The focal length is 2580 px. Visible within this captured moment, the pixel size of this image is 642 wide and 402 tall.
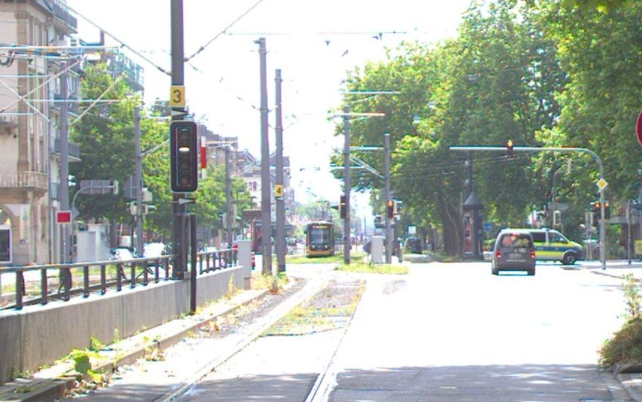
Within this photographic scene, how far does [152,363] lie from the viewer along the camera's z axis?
31.0 meters

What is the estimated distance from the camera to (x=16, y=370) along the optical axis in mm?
24491

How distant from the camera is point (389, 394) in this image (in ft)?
83.3

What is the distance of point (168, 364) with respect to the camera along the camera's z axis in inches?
1215

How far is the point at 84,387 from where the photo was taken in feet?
82.7

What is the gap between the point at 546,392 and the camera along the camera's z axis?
25.9 metres
